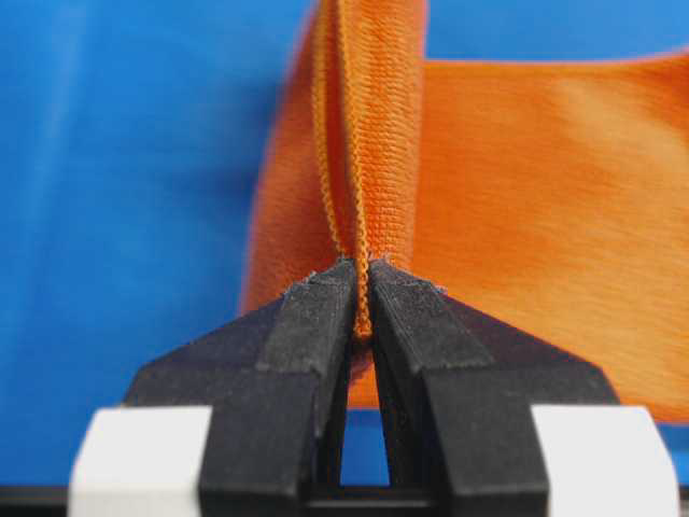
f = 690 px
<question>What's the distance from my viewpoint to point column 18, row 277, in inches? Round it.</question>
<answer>11in</answer>
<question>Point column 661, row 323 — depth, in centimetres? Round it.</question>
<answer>23cm</answer>
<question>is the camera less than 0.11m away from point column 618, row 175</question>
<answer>nope</answer>
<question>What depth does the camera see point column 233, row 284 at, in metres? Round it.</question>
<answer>0.26m</answer>
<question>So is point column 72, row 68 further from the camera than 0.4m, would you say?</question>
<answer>nope</answer>
